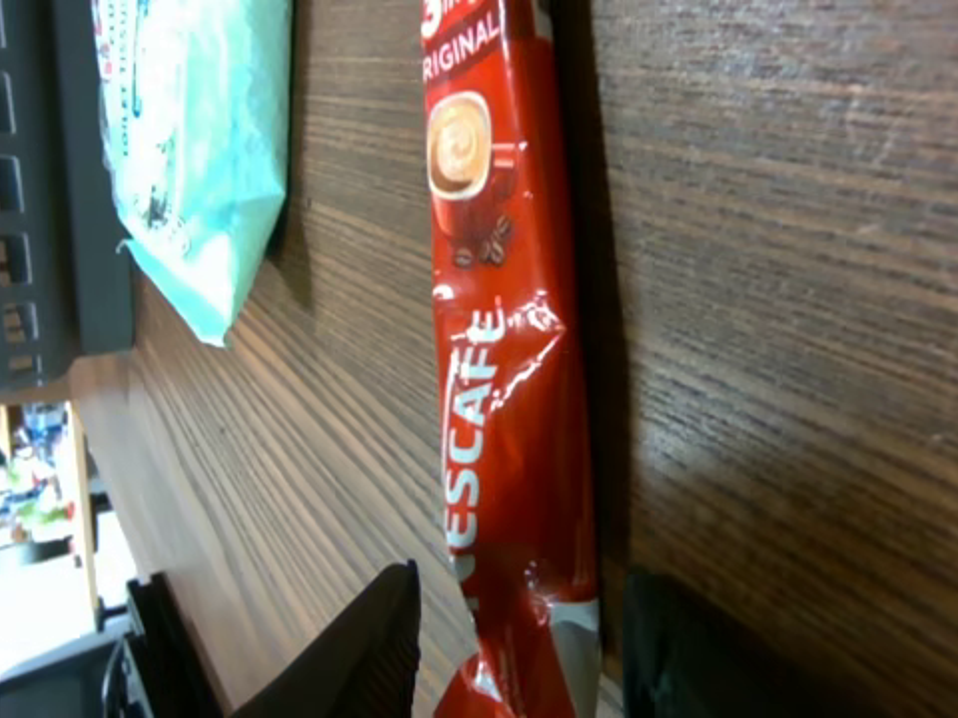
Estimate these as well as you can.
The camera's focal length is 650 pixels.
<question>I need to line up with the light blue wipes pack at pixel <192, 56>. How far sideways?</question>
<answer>8.0 cm to the left</answer>
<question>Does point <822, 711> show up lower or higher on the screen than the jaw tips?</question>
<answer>Lower</answer>
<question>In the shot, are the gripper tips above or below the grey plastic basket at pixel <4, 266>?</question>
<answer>Below</answer>
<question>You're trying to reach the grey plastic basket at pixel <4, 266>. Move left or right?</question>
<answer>Left</answer>
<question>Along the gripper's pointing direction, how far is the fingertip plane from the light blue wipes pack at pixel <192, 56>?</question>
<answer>9.9 cm</answer>
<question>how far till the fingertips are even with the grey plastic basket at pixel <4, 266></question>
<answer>23.4 cm</answer>
